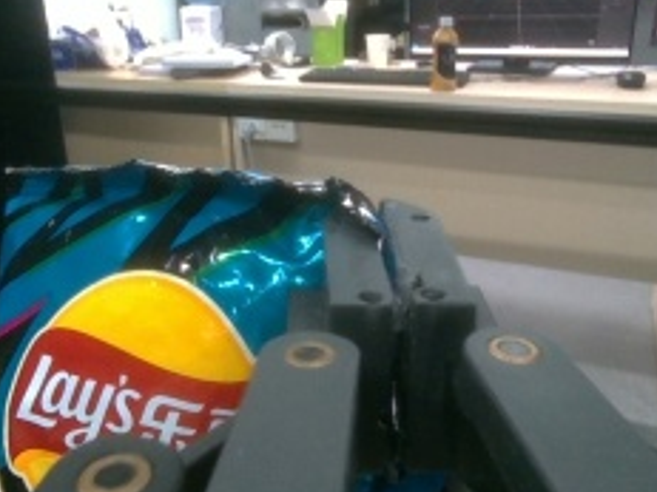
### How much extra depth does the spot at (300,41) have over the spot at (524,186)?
Seen from the camera, the spot at (300,41) lies further off than the spot at (524,186) by about 1.8 ft.

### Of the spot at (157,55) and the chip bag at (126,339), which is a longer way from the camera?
Of the spot at (157,55) and the chip bag at (126,339), the one farther from the camera is the spot at (157,55).

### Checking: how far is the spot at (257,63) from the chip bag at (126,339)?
Measured point to point, the spot at (257,63) and the chip bag at (126,339) are 5.8 ft apart.

